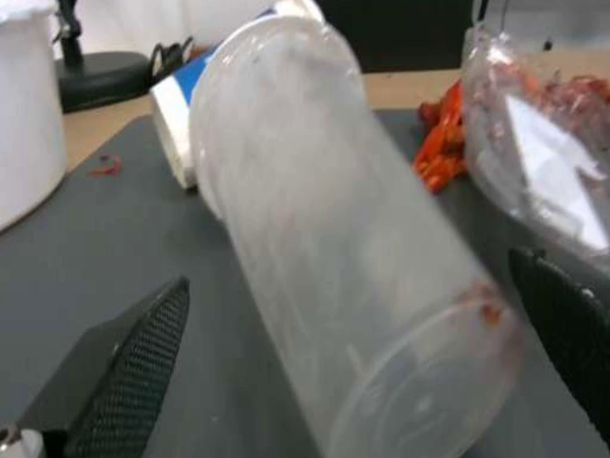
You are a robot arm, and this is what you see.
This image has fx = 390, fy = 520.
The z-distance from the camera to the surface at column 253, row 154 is 13.7 centimeters.
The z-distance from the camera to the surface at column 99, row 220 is 24.3 centimeters.
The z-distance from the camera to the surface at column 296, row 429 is 12.9 centimeters.
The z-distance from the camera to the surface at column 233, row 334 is 16.4 centimeters.
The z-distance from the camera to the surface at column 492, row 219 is 22.3 centimeters.
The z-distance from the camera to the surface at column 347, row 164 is 11.5 centimeters.
